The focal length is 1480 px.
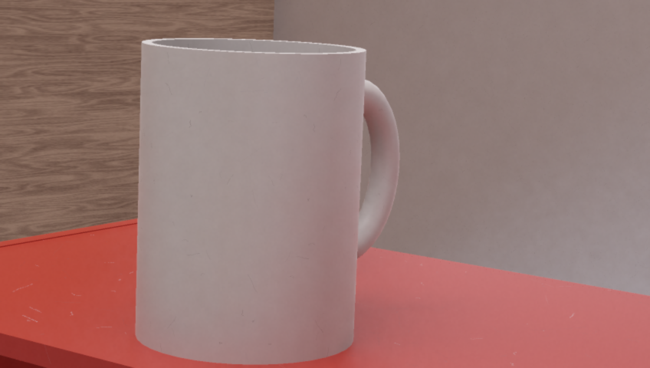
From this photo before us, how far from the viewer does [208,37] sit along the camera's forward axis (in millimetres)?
4081

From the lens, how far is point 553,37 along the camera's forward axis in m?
3.514

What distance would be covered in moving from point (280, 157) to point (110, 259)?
17.0 cm

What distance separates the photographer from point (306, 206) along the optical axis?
17.16 inches

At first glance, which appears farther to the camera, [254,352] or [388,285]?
[388,285]

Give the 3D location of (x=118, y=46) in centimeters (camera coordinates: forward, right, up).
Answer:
(387.7, -54.2, 36.1)

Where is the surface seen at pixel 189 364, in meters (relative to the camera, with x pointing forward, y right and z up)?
(0.435, -0.040, -0.053)

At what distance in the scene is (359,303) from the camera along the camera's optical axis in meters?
0.522

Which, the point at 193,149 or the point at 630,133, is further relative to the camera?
the point at 630,133

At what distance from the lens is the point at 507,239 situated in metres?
3.661

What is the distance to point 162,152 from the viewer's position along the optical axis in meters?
0.439

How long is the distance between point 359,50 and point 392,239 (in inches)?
138.04

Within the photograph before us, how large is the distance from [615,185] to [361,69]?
3.037 meters

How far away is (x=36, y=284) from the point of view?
0.532 metres

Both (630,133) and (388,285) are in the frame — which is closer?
(388,285)

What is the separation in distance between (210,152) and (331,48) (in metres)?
0.070

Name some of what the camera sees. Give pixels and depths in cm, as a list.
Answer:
- mug [256,197]: 43.0 cm

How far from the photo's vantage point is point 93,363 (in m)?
0.439
